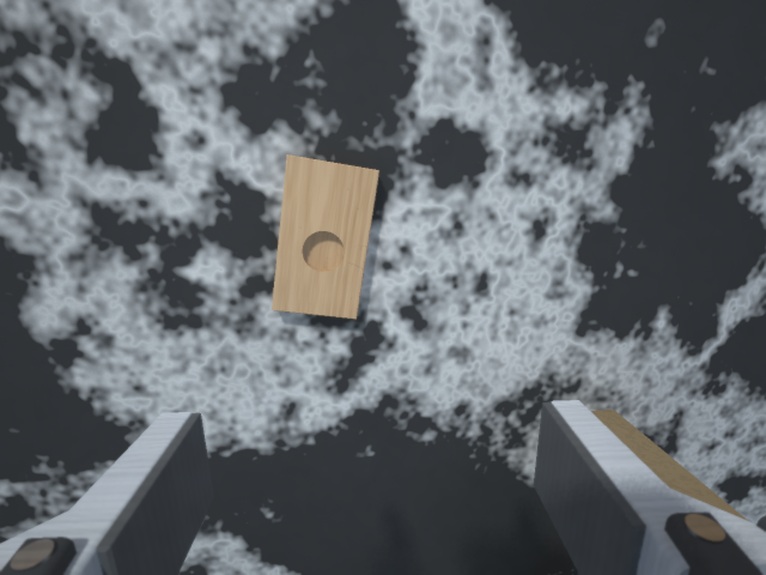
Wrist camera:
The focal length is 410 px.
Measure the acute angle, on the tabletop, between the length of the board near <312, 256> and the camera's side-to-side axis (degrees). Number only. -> 81
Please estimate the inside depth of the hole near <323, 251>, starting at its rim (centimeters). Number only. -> 0.7
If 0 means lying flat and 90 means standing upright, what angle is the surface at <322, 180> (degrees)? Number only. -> 0
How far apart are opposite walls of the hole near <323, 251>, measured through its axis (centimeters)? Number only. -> 2.4
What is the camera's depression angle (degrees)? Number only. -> 72
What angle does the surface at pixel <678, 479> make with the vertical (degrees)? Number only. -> 0
